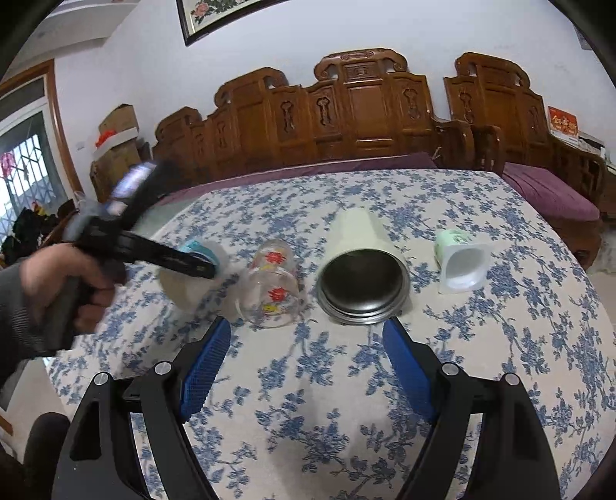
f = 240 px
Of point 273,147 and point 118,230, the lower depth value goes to point 118,230.
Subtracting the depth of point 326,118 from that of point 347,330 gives -91.6 cm.
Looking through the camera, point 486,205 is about 37.2 cm away.
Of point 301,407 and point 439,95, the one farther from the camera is point 439,95.
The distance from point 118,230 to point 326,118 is 128.8 cm.
